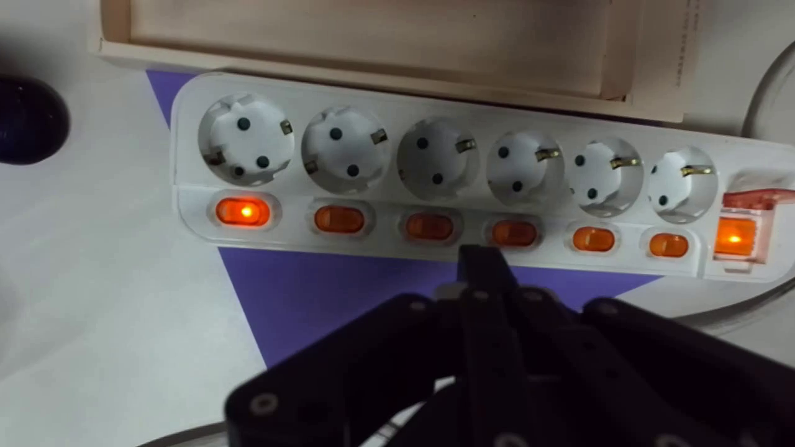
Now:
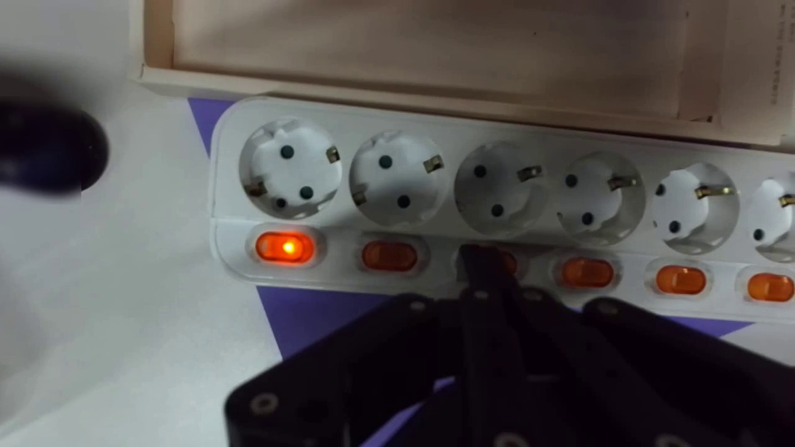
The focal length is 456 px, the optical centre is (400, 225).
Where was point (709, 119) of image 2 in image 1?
[623, 99]
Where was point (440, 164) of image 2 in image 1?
[384, 136]
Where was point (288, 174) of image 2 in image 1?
[245, 144]
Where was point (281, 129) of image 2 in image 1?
[237, 102]
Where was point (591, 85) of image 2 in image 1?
[525, 66]
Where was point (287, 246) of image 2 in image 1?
[245, 210]
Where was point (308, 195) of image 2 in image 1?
[264, 164]
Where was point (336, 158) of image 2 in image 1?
[290, 130]
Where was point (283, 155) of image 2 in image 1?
[240, 127]
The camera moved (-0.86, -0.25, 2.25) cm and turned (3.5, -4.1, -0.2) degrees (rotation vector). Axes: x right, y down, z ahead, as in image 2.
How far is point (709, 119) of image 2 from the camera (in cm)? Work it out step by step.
In image 1: (623, 99)
Lens distortion: small
With the camera's turn undone = (623, 99) rotated by (-3.5, 4.1, 0.2) degrees = (662, 125)
Parallax in x = 662 - 709 = -47 px
Pixels from centre = 662 - 400 = 262 px
Depth = (focal length × move right - pixels from centre × move ahead) / parallax = (456 × (-0.86) - 262 × 2.25) / (-47) = (-392.16 - 589.5) / (-47) = -981.66 / (-47) = 20.9 cm
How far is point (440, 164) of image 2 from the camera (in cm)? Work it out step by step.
In image 1: (384, 136)
Lens distortion: small
With the camera's turn undone = (384, 136) rotated by (-3.5, 4.1, 0.2) degrees = (417, 165)
Parallax in x = 417 - 440 = -23 px
Pixels from centre = 417 - 400 = 17 px
Depth = (focal length × move right - pixels from centre × move ahead) / parallax = (456 × (-0.86) - 17 × 2.25) / (-23) = (-392.16 - 38.25) / (-23) = -430.41 / (-23) = 18.7 cm
